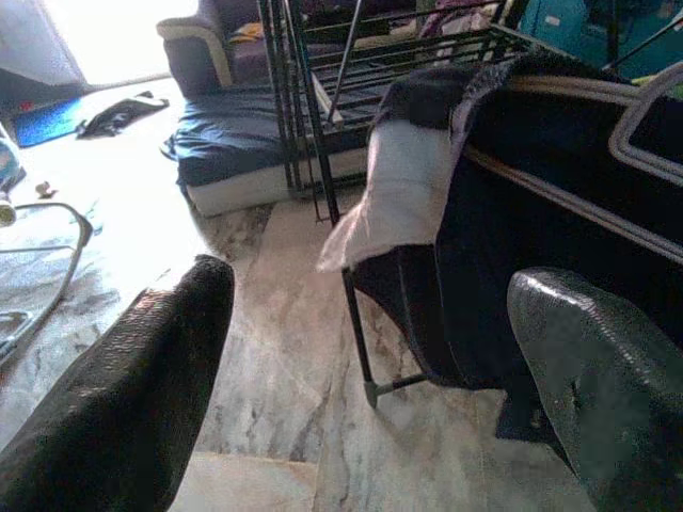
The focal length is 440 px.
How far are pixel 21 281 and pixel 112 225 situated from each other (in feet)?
0.95

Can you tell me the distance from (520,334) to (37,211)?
1.75m

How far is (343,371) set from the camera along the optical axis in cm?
92.4

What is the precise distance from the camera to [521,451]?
774 millimetres

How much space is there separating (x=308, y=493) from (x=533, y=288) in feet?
2.59

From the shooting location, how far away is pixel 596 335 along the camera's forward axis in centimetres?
6.9

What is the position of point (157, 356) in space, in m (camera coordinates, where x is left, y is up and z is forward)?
(0.027, -0.015, 0.063)

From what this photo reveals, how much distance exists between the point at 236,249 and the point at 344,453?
0.67 meters

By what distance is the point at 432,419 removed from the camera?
829mm

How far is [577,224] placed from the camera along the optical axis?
25.7 centimetres

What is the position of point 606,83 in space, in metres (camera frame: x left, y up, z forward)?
(-0.139, 0.089, 0.229)

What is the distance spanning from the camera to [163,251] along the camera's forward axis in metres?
1.28

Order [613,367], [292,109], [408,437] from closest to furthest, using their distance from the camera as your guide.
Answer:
1. [613,367]
2. [408,437]
3. [292,109]

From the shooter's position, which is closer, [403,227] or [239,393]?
[403,227]

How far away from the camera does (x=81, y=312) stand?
1.12 meters

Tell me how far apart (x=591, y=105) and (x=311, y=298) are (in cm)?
89.6

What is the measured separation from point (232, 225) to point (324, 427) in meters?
0.72

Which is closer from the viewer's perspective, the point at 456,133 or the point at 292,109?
the point at 456,133

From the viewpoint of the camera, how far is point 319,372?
0.93 metres

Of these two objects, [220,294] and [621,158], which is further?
[621,158]

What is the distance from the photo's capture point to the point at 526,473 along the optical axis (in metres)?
0.75

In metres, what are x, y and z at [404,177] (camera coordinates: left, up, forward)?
(-0.040, 0.050, 0.292)

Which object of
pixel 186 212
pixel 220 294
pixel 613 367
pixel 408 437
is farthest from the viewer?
pixel 186 212
